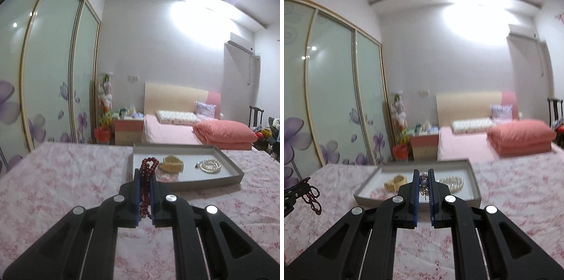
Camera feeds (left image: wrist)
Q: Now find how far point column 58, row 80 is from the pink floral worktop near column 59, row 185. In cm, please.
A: Taking depth into account, the pink floral worktop near column 59, row 185 and point column 58, row 80 are 124.5 centimetres apart.
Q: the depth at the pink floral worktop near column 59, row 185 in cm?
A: Along the camera's viewing axis, the pink floral worktop near column 59, row 185 is 28.5 centimetres out.
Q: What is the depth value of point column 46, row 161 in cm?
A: From where the picture was taken, point column 46, row 161 is about 37.5 centimetres away.
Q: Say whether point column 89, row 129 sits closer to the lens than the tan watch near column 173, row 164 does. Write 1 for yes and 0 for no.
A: 0
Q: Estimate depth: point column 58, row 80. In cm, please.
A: The distance between the lens and point column 58, row 80 is 107.3 centimetres.
